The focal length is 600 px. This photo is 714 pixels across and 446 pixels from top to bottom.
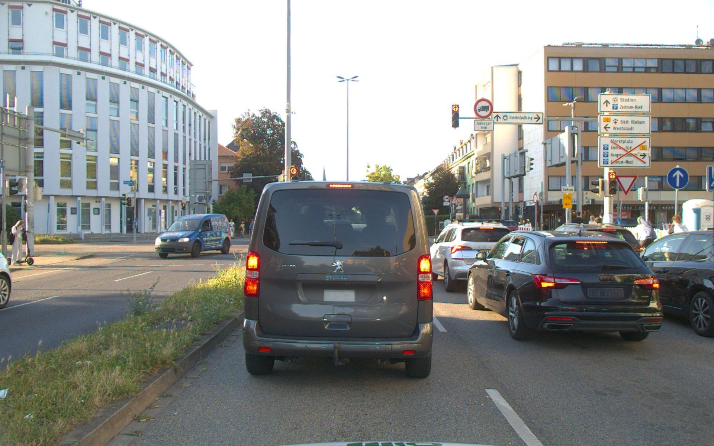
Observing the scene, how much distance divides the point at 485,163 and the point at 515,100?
9155mm

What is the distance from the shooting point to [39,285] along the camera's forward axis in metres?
15.4

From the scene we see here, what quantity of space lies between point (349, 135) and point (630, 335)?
1932 inches

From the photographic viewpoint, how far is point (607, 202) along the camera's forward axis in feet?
197

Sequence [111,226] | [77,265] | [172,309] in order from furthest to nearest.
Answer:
[111,226] > [77,265] > [172,309]

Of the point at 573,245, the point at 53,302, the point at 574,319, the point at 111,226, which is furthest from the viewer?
the point at 111,226

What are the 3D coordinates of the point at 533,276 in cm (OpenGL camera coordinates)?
(211, -67, -743)

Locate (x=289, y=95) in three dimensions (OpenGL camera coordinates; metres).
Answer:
(-2.60, 4.17, -21.22)

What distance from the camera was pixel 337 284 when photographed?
5457 millimetres

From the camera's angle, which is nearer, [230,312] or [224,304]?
[230,312]

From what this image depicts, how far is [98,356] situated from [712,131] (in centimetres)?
6739

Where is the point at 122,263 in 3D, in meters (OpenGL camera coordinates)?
(-9.30, -1.63, -23.28)

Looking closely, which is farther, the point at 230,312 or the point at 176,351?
the point at 230,312

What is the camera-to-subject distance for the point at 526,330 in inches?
314

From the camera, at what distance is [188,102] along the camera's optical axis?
73507mm

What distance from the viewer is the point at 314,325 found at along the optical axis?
215 inches

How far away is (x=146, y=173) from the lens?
64.4 m

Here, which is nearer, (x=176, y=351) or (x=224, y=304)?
(x=176, y=351)

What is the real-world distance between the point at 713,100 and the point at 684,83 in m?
3.54

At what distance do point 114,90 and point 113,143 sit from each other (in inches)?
201

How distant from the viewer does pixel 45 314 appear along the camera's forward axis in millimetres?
10072

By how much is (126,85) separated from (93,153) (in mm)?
7946

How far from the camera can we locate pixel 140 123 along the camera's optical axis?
6361 cm
